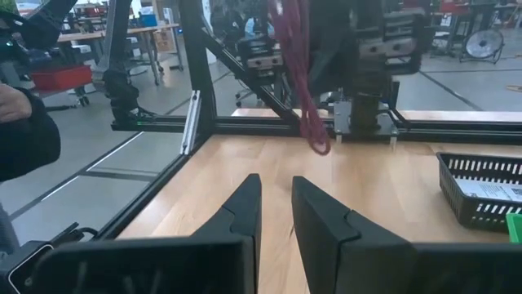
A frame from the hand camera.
**The gripper should point straight at the black basket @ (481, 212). How far must it move in each in-plane direction? Use a full sentence.**
Centering the claw on the black basket means moving it 24.3 centimetres to the right and 12.1 centimetres down.

**How much more must the gripper move forward for its fingers to be level with the black basket? Use a full sentence.**
Measured along the approach axis, the fingertips are short of the black basket by 15.9 centimetres.

